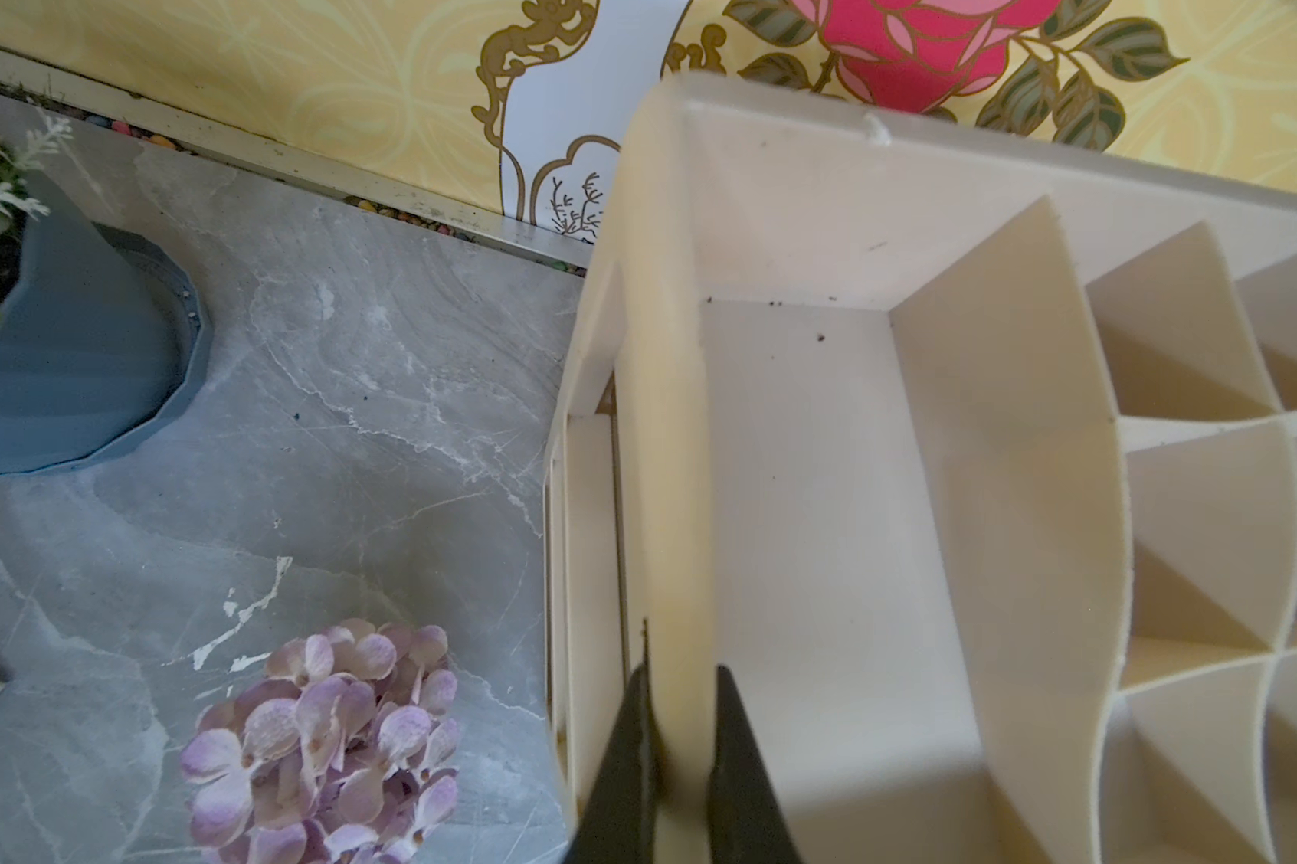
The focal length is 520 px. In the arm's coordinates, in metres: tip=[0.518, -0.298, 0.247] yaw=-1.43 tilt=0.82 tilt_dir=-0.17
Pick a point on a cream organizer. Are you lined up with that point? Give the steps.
Cream organizer: at (842, 527)
Where the gripper would land, going straight down: (547, 613)
Offset right in the picture ≈ 0.078 m
Offset up in the picture ≈ 0.034 m
Picture right, in the arm's axes = (cos(yaw), sin(yaw)) = (cos(-1.43), sin(-1.43)) = (0.140, -0.990)
Picture up, in the arm's axes = (-sin(yaw), cos(yaw)) = (0.990, 0.140)
Move = offset right * picture right + offset up * picture up = 0.078 * (0.140, -0.990) + 0.034 * (0.990, 0.140) = (0.045, -0.072) m
New position = tip + move = (0.518, -0.298) + (0.045, -0.072) = (0.563, -0.370) m
Length of the move = sqrt(0.045^2 + (-0.072)^2) = 0.085 m
Lined up (within 0.02 m)? 0.085 >= 0.02, so no
